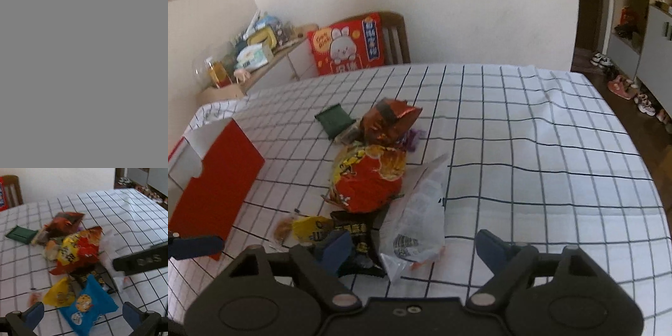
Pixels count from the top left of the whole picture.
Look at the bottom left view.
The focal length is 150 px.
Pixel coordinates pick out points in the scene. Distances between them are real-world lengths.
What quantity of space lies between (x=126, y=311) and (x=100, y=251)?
0.557ft

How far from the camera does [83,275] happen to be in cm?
24.8

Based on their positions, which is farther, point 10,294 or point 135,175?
point 135,175

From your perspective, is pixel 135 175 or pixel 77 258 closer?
pixel 77 258

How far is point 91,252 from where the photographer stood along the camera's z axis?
0.813ft

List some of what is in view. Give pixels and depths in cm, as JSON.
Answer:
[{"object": "blue packet", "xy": [87, 308], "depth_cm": 18.9}]

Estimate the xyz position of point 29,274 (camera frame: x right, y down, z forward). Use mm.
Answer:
(-114, 46, 286)

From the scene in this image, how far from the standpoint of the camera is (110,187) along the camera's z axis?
1269 mm

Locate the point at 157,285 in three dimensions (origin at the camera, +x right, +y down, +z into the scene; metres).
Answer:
(0.150, 0.063, 0.263)

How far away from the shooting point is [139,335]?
6.2cm

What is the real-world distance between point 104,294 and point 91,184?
119.0cm

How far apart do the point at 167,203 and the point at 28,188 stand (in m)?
2.11

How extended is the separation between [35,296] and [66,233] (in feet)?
0.48

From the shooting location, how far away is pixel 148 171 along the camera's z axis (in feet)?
6.86

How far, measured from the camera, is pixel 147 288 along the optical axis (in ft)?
0.85

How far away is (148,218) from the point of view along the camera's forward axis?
0.43 meters

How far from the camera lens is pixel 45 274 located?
0.29 meters

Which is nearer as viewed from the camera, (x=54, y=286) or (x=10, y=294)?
(x=54, y=286)
